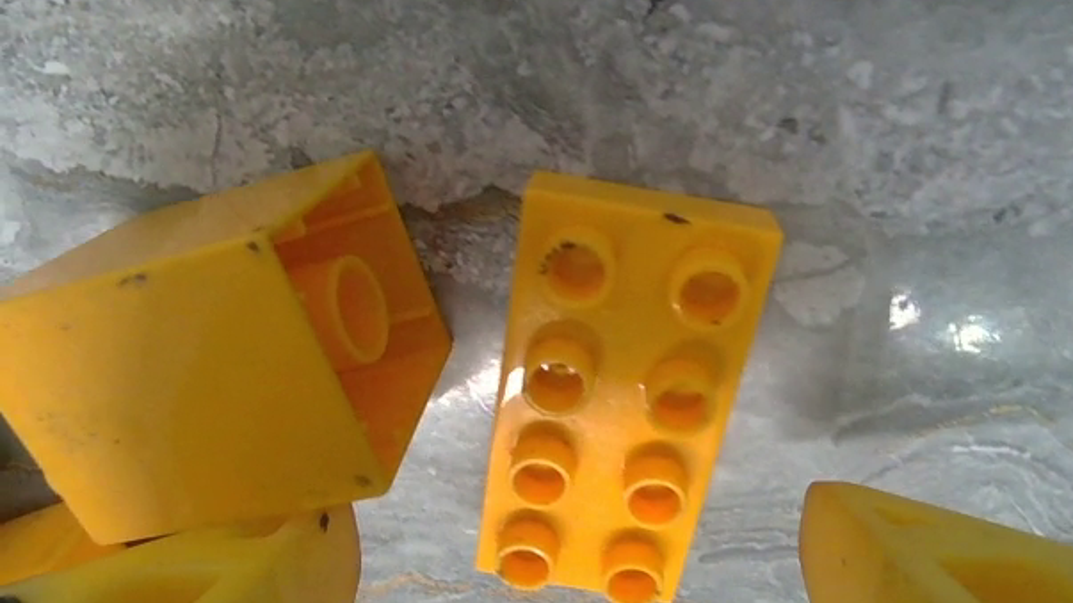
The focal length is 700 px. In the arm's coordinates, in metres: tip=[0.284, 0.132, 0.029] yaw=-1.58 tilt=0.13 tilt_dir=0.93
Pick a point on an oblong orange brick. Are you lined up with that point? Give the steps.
Oblong orange brick: pixel (627, 386)
Spot straight below the gripper: (584, 488)
Offset right in the picture ≈ 0.006 m
Offset up in the picture ≈ 0.018 m
Picture right, in the arm's axes = (cos(yaw), sin(yaw)) = (cos(-1.58), sin(-1.58)) = (-0.009, -1.000)
Picture up, in the arm's axes = (-sin(yaw), cos(yaw)) = (1.000, -0.009)
Move = offset right × picture right + offset up × picture up = 0.006 × (-0.009, -1.000) + 0.018 × (1.000, -0.009) = (0.018, -0.006) m
New position = tip + move = (0.284, 0.132) + (0.018, -0.006) = (0.302, 0.126) m
Length of the move = √(0.018² + (-0.006)²) = 0.019 m
Lined up (within 0.02 m)? 0.019 < 0.02, so yes
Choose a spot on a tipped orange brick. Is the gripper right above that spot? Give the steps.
Tipped orange brick: pixel (214, 365)
Spot straight below the gripper: (584, 488)
Offset right in the picture ≈ -0.035 m
Offset up in the picture ≈ 0.032 m
Picture right, in the arm's axes = (cos(yaw), sin(yaw)) = (cos(-1.58), sin(-1.58)) = (-0.009, -1.000)
Picture up, in the arm's axes = (-sin(yaw), cos(yaw)) = (1.000, -0.009)
Move = offset right × picture right + offset up × picture up = -0.035 × (-0.009, -1.000) + 0.032 × (1.000, -0.009) = (0.032, 0.035) m
New position = tip + move = (0.284, 0.132) + (0.032, 0.035) = (0.316, 0.167) m
Length of the move = √(0.032² + 0.035²) = 0.047 m
Lined up (within 0.02 m)? 0.047 ≥ 0.02, so no
